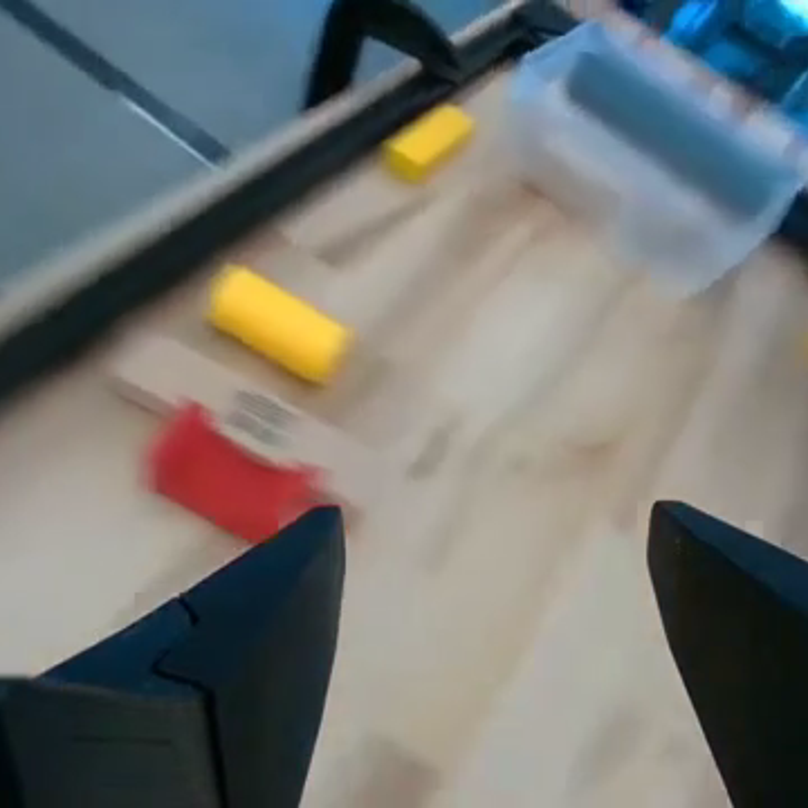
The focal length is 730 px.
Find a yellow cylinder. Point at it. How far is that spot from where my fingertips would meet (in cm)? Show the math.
Where the fingertips would meet: pixel (496, 538), depth ≈ 11.0 cm
Yellow cylinder: pixel (259, 315), depth ≈ 32.7 cm
Forward = object depth − fingertip depth = 32.7 − 11.0 = 21.7 cm
Right of the fingertips ≈ -8.6 cm
Down from the fingertips ≈ -6.2 cm
Distance = √(forward² + right² + down²) = √(21.7² + (-8.6)² + (-6.2)²) = 24.2 cm
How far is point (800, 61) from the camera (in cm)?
251.1
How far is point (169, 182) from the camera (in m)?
1.530
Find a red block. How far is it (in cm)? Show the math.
Pixel: (245, 492)
Edge pixels: (213, 521), (250, 451)
Span in pixels = √((250 − 213)² + (521 − 451)²) = 79 px
Physical span ≈ 3.1 cm
Depth = focal length × physical span ÷ span in pixels = 730 × 3.1 ÷ 79 = 28.6 cm
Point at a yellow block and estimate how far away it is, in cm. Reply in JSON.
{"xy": [429, 142], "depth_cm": 45.5}
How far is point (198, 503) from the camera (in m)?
0.289
